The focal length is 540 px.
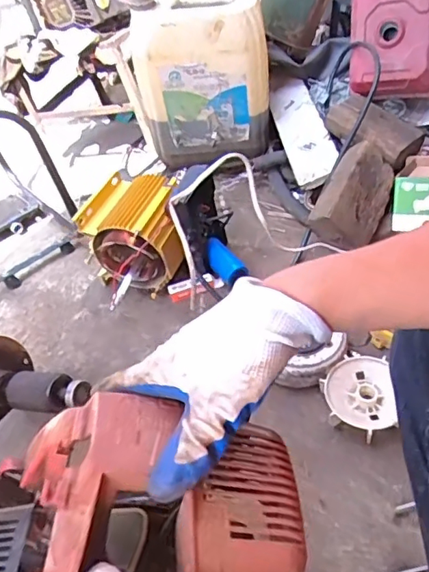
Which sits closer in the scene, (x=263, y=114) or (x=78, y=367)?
(x=78, y=367)

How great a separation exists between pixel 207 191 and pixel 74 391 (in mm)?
434

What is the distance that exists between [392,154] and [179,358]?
2.742ft

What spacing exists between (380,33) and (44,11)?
91.7cm

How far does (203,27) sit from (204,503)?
3.238ft

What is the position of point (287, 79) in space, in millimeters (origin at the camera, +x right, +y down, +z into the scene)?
(179, -511, 1309)

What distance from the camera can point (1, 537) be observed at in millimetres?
400

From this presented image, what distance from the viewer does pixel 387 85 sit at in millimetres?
1111

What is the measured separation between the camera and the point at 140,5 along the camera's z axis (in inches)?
45.03

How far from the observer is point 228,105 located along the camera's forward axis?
3.847 feet

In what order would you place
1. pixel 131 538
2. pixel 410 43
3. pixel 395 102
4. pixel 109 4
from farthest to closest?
pixel 109 4
pixel 395 102
pixel 410 43
pixel 131 538

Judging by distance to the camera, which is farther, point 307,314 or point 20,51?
point 20,51

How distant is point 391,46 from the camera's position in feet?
3.551

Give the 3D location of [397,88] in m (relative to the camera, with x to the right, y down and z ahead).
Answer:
(0.391, -0.422, 1.114)

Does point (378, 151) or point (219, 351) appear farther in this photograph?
point (378, 151)

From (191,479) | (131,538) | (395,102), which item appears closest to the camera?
(191,479)

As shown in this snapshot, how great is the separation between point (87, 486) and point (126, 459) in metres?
0.024

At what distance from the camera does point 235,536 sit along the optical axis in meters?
0.308

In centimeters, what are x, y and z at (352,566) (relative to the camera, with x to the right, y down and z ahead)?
(16.9, 34.5, 66.7)

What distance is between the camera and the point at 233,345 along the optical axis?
0.315 metres

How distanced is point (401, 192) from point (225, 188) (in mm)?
481

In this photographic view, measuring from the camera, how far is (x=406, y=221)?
897 mm

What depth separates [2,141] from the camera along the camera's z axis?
68.02 inches
